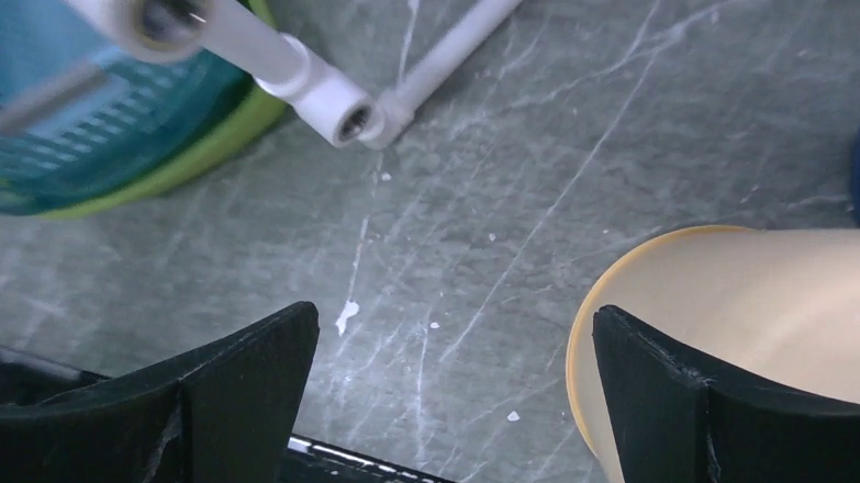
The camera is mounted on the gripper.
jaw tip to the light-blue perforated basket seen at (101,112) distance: 12.3 inches
